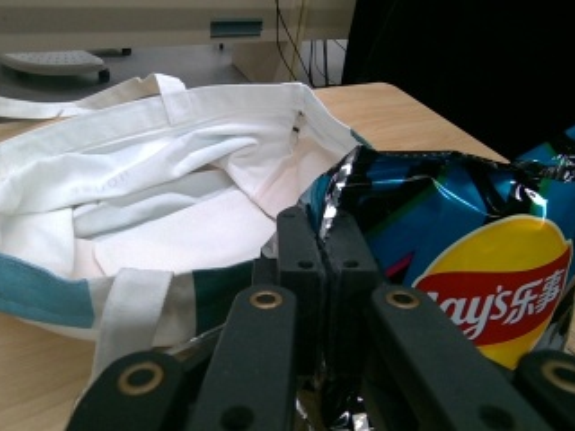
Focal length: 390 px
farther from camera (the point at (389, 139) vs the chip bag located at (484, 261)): point at (389, 139)
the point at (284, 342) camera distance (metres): 0.061
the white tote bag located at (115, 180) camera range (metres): 0.341
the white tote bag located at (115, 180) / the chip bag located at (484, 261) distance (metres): 0.311
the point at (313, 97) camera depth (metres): 0.332
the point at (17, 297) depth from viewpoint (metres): 0.175
